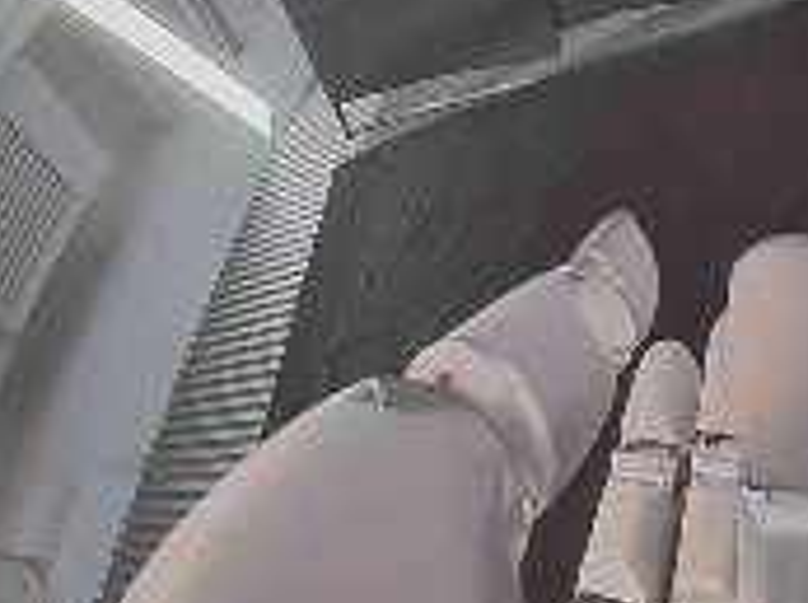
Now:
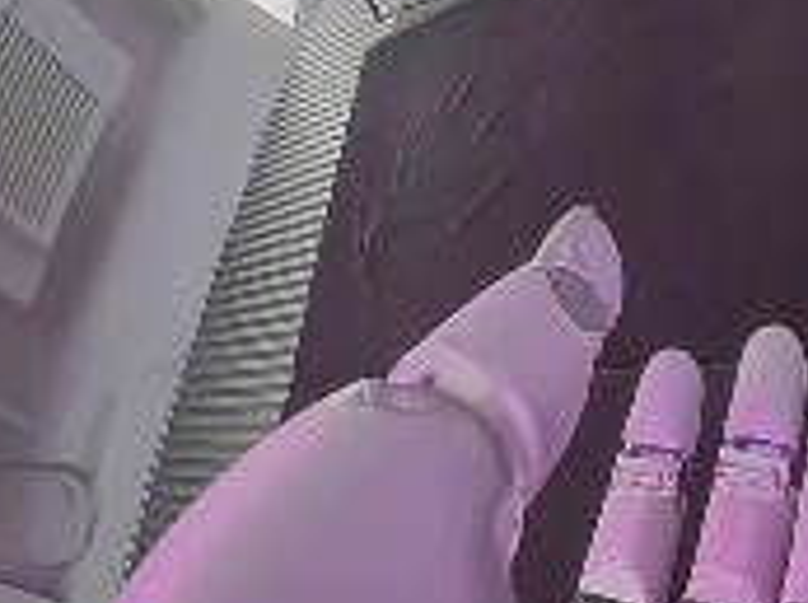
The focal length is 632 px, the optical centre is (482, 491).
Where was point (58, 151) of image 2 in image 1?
[32, 241]
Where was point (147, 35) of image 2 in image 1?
[126, 133]
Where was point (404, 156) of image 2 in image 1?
[366, 274]
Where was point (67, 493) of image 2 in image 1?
[22, 584]
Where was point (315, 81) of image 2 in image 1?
[284, 193]
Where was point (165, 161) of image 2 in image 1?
[137, 260]
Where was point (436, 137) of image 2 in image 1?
[398, 257]
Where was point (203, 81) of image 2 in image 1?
[177, 184]
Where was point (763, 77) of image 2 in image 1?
[715, 204]
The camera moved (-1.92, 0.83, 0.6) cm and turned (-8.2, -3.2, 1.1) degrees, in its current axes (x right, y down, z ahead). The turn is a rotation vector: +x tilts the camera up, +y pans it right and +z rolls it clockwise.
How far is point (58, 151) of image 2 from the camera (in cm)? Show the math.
Match in image 1: (32, 241)
Lens distortion: too large to triangulate
Estimated depth ~ 157.4 cm
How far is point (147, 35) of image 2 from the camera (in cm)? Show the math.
Match in image 1: (126, 133)
Lens distortion: too large to triangulate
Estimated depth ~ 181.0 cm
